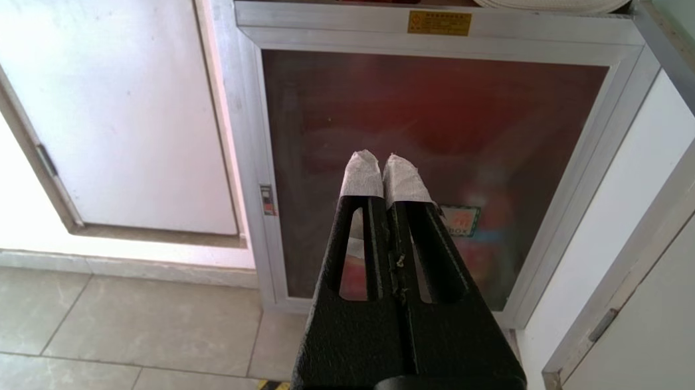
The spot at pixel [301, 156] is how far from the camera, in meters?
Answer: 0.833 m.
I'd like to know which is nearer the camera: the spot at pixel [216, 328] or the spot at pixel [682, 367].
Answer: The spot at pixel [682, 367].
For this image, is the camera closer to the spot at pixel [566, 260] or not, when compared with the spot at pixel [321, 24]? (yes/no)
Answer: No.
